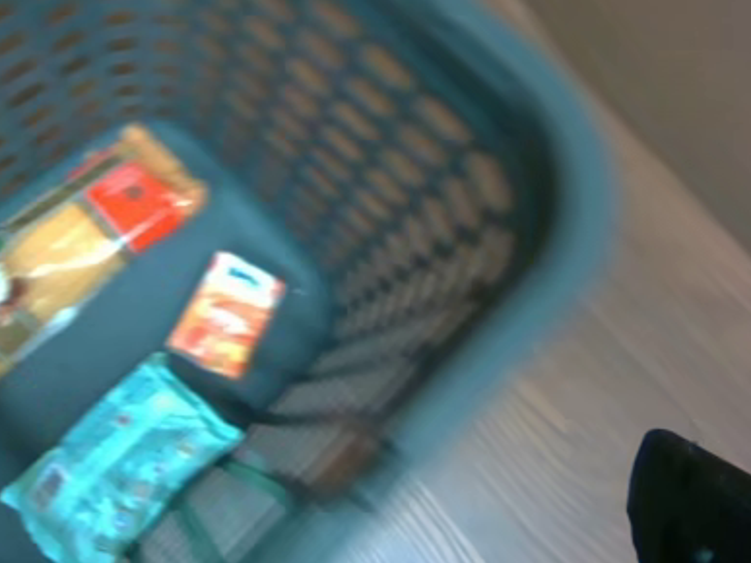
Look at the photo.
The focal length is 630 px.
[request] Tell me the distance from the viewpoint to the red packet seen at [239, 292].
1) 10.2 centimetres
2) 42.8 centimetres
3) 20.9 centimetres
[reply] 2
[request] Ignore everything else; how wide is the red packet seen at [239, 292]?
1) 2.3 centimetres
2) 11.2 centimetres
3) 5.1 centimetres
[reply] 3
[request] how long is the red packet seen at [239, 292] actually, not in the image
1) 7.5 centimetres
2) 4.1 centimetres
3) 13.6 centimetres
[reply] 1
